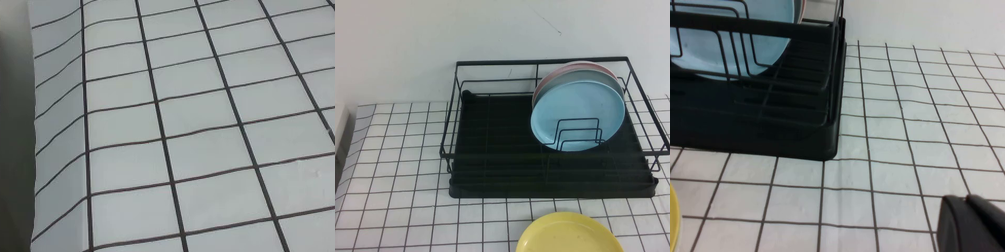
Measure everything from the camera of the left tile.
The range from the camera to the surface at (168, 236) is 12.7 in.
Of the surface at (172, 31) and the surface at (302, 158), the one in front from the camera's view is the surface at (302, 158).
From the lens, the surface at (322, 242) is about 12.1 in away.
